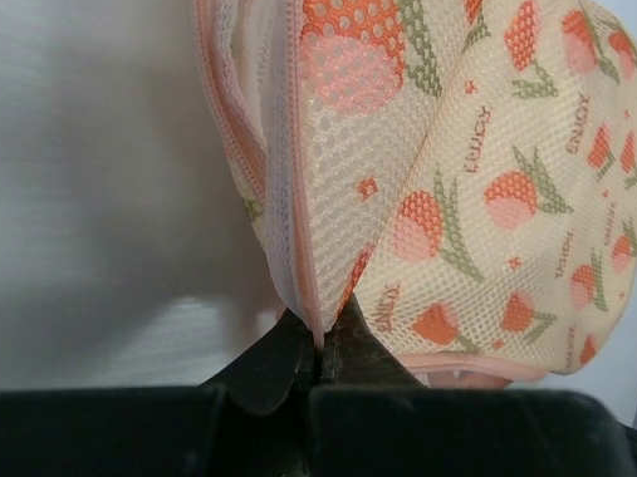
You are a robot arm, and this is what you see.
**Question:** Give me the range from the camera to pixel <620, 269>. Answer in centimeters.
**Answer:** 23.7 centimeters from the camera.

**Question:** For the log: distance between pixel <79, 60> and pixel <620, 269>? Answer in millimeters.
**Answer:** It comes to 246 millimeters.

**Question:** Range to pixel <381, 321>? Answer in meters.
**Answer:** 0.168 meters.

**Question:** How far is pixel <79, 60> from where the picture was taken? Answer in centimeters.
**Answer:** About 11.8 centimeters from the camera.

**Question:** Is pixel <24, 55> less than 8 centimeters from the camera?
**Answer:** No

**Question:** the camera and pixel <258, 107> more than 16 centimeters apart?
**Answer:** No

